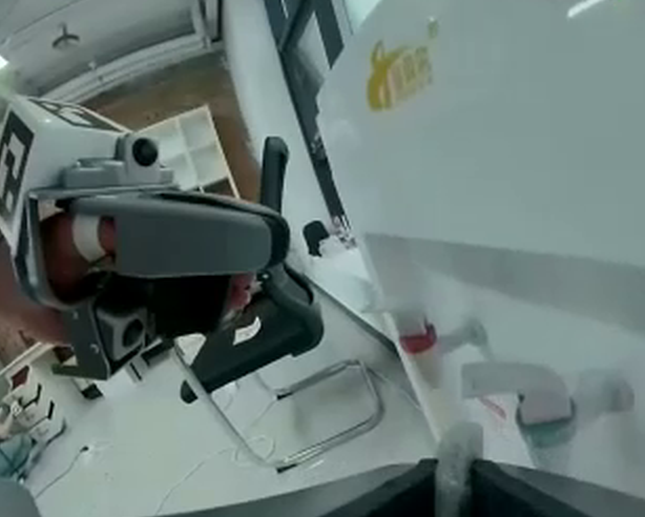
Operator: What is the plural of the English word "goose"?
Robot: The plural of "goose" is "geese".
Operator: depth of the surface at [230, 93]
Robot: 11 feet.
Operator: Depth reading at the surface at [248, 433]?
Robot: 4 feet.
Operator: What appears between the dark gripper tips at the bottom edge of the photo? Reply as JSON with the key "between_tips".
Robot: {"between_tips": "a blurry, pale grey object"}
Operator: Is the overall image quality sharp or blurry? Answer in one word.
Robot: Blurry
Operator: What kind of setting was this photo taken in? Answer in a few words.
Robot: An indoor room
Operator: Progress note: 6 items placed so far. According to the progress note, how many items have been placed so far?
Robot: So far, 6 items have been placed.
